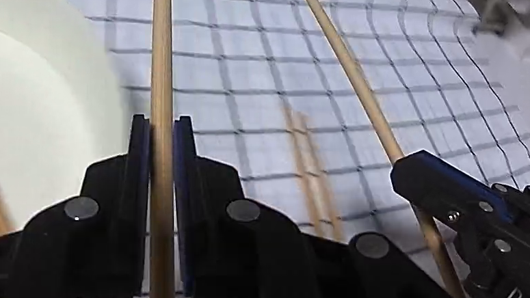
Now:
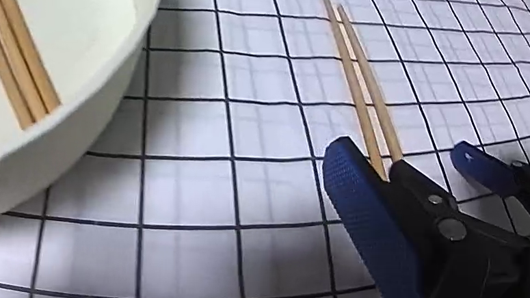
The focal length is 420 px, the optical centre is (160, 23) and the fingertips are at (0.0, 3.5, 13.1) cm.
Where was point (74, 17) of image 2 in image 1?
[32, 149]
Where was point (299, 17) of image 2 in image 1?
[258, 131]
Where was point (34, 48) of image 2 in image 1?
out of view
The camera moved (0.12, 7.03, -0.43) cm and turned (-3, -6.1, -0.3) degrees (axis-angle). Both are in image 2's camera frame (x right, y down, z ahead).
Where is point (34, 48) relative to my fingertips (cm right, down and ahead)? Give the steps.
Match in image 1: out of view, so can't triangulate
Estimated depth: about 22.9 cm
Right of the camera: about -7.1 cm
Down from the camera: about 1.4 cm
Offset = (right, down, depth) - fingertips = (-7.1, 1.4, 22.9) - (0.0, 3.5, 13.1) = (-7.1, -2.1, 9.8) cm
Between the fingers? no
